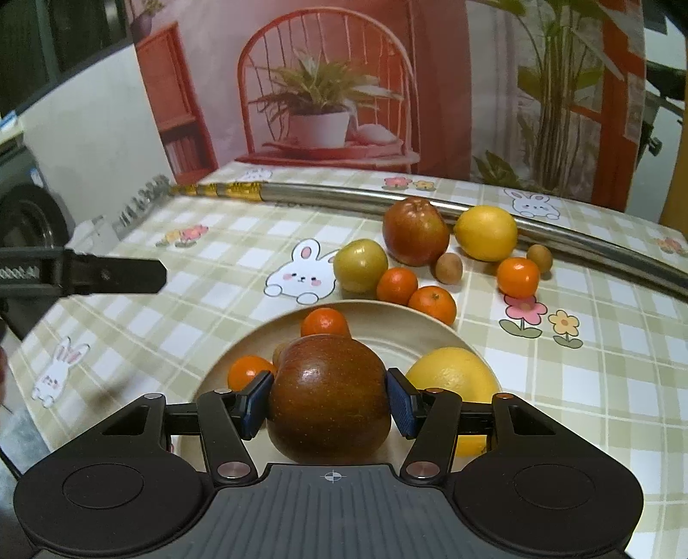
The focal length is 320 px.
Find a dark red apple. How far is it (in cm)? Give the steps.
Pixel: (329, 398)
Edges: (270, 394), (385, 389)
Apparent span = sqrt((385 - 270)**2 + (394 - 389)**2) = 115 px
Actual span ~ 4.2 cm
Distance = focal length * actual span / apparent span = 320 * 4.2 / 115 = 11.7 cm
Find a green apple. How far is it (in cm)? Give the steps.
Pixel: (360, 265)
Edges: (332, 265), (388, 268)
Apparent span = sqrt((388 - 332)**2 + (268 - 265)**2) = 56 px
Actual span ~ 4.6 cm
Distance = focal length * actual span / apparent span = 320 * 4.6 / 56 = 26.3 cm
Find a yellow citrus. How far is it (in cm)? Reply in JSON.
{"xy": [456, 374], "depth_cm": 14.9}
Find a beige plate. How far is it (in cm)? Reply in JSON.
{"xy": [387, 331], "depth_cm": 22.8}
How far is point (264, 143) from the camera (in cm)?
71.4
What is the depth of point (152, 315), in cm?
30.0
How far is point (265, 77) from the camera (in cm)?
58.0
